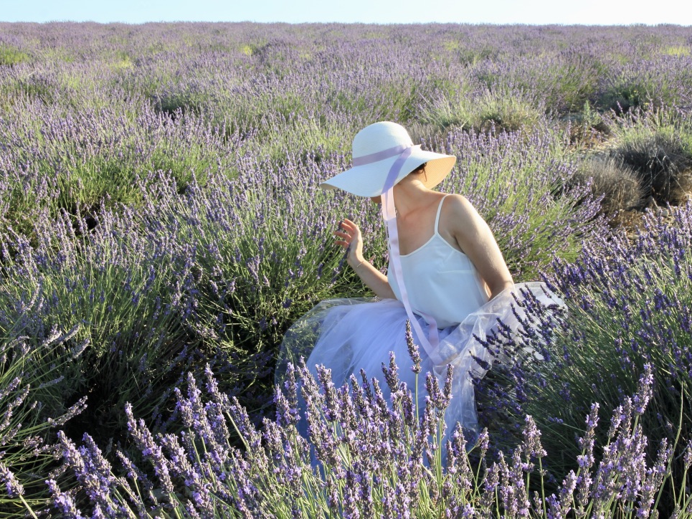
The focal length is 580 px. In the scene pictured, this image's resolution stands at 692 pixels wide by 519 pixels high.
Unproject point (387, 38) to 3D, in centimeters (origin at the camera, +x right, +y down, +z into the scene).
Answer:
(108, -575, 1502)

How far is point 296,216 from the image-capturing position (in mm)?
2815

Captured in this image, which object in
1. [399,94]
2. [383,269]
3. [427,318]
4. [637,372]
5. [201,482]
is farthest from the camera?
[399,94]

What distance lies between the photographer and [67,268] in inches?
91.2

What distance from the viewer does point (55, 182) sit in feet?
11.8

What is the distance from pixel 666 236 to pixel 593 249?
0.25 meters

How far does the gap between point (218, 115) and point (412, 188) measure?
397cm

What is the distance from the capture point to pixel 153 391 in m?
2.15

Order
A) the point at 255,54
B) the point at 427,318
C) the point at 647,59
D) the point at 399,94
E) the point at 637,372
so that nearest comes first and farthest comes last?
the point at 637,372 → the point at 427,318 → the point at 399,94 → the point at 647,59 → the point at 255,54

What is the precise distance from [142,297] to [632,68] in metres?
7.22

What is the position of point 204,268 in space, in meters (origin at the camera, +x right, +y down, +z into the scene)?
(-0.63, 0.04, 2.57)

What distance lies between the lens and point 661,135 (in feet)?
15.1

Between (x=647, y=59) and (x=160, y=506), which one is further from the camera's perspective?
(x=647, y=59)

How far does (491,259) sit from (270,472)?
1.11 m

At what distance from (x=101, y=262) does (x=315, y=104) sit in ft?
12.2

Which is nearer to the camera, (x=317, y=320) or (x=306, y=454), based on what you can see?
(x=306, y=454)

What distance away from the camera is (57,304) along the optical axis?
2.12 meters

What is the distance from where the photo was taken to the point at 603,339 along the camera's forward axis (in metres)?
1.62

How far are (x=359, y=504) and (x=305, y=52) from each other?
11.0m

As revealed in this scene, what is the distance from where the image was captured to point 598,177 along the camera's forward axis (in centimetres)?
404

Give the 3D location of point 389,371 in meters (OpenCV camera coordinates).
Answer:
(0.09, 0.24, 1.21)

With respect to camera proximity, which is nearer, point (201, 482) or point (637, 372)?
point (201, 482)

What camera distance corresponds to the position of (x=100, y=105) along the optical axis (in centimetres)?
579
